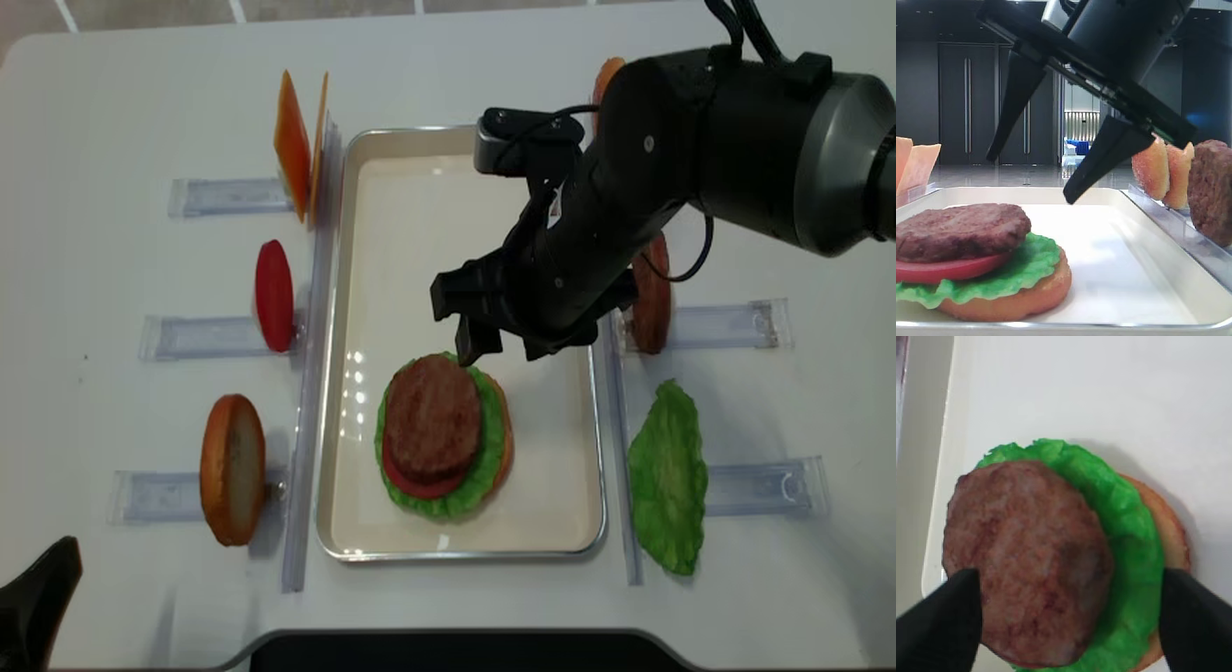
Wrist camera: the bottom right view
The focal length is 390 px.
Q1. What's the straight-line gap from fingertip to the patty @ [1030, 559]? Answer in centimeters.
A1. 4.4 cm

